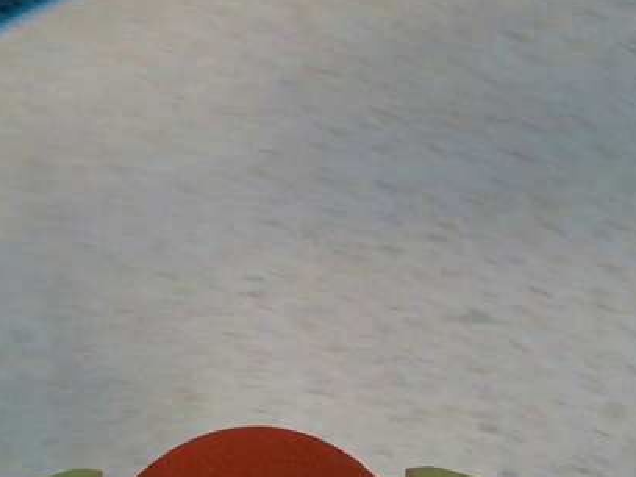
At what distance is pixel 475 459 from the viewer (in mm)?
236

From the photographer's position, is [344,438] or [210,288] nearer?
[344,438]

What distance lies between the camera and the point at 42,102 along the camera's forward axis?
43.5cm

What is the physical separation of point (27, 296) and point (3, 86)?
0.632 ft

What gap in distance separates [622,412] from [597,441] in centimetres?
1.3

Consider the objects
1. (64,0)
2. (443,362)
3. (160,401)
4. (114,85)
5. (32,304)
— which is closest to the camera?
(443,362)

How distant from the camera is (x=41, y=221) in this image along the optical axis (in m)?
0.392

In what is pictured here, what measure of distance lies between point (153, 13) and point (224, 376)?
25.7 centimetres

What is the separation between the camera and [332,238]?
29.5cm

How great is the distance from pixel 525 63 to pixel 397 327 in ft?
0.424

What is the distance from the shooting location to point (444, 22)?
12.17 inches

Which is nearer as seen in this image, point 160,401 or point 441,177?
point 441,177

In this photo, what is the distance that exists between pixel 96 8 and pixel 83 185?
0.482 ft

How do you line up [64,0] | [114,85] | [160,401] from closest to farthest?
[160,401]
[114,85]
[64,0]

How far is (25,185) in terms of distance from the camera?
0.412m

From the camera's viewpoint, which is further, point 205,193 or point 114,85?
point 114,85

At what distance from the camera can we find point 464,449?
23.9 cm

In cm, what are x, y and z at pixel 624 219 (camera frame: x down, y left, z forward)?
(-0.7, -11.5, 24.5)

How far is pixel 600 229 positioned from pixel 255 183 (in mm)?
164

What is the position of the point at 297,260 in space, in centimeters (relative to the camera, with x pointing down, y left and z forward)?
(1.1, 1.0, 29.9)

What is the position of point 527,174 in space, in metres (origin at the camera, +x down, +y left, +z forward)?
(-0.026, -0.086, 0.266)

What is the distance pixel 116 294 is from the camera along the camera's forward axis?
343 mm

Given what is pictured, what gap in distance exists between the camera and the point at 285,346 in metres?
0.286
